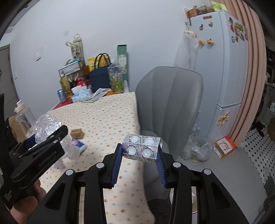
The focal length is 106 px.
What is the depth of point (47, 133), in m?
0.135
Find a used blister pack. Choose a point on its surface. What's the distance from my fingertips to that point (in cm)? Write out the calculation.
Where the fingertips would meet: pixel (138, 147), depth: about 12.9 cm
Used blister pack: pixel (141, 148), depth: about 11.0 cm
Ahead = object depth - fingertip depth = 11.0 - 12.9 = -1.9 cm
Right of the fingertips: about 0.4 cm
Down from the fingertips: about -0.5 cm
Straight-line distance = sqrt(ahead^2 + right^2 + down^2) = sqrt((-1.9)^2 + 0.4^2 + (-0.5)^2) = 2.0 cm
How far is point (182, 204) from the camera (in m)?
0.039
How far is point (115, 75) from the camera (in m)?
0.617
